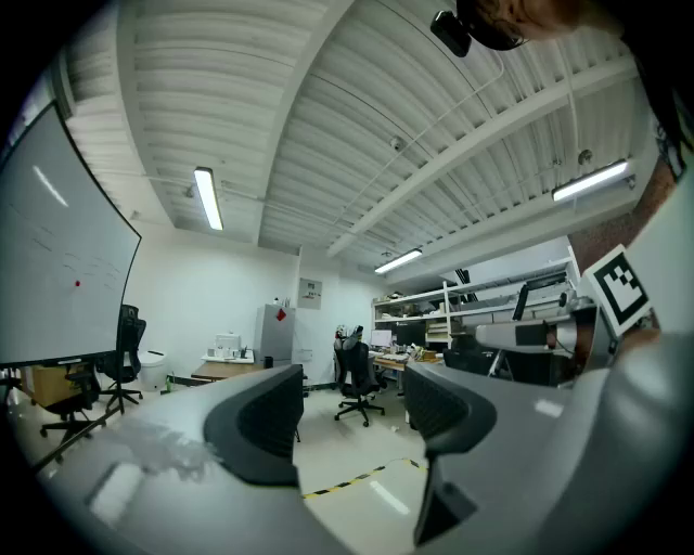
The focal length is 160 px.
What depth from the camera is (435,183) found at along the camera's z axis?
1.69m

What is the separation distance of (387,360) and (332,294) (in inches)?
66.95

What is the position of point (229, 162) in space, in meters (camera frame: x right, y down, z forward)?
(-1.362, -1.339, 1.358)

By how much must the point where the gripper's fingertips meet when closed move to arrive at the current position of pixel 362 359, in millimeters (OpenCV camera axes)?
(141, 861, 1658)

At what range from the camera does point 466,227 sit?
239.4 centimetres

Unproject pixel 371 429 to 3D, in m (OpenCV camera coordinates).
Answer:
(0.241, 1.676, 1.437)

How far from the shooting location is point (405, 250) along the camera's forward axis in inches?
134.43

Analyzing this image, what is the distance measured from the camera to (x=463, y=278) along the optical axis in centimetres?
492.7

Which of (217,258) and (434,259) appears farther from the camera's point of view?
(434,259)

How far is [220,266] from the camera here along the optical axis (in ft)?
8.04

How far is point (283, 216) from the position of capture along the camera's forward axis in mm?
2393

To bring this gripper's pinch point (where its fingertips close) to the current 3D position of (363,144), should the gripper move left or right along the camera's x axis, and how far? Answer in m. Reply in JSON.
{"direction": "right", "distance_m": 0.128}

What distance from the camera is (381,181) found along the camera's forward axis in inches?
69.05

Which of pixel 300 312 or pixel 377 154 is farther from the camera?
pixel 300 312

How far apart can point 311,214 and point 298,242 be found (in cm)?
95.5

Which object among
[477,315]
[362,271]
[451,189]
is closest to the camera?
[451,189]

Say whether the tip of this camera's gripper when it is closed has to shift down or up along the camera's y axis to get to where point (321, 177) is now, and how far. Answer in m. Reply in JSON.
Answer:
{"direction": "up", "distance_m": 1.256}

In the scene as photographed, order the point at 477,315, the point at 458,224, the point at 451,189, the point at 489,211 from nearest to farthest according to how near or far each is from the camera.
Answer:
the point at 451,189 < the point at 489,211 < the point at 458,224 < the point at 477,315

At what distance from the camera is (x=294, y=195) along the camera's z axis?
1.98 meters

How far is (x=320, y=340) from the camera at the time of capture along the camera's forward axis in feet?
9.58

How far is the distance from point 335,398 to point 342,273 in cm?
254.7

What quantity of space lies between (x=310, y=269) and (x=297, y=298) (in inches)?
25.29

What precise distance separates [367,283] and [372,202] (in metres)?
2.35

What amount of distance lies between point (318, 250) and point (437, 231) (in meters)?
2.34

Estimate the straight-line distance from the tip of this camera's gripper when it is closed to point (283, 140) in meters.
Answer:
1.91

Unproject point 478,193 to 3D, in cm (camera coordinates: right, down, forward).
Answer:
(172.9, -116.5, 170.3)

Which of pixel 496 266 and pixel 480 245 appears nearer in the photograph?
pixel 480 245
